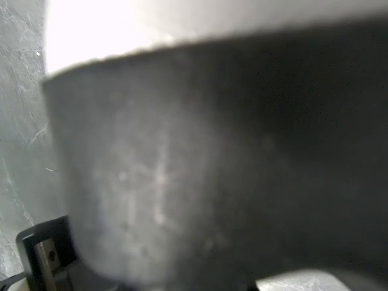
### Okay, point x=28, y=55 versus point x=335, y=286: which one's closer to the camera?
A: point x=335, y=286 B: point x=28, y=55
A: point x=335, y=286

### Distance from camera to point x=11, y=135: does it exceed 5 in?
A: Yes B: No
A: Yes

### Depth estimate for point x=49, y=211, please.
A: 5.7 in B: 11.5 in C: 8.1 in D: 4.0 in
B: 11.5 in

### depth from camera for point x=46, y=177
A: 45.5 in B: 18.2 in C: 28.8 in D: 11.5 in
D: 11.5 in

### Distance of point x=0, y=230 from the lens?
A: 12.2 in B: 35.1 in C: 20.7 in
A: 12.2 in

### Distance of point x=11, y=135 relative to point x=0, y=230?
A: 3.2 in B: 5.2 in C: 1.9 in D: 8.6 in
B: 5.2 in

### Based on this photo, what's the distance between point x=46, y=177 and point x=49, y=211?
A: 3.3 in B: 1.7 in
B: 1.7 in

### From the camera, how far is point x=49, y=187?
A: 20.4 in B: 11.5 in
B: 11.5 in

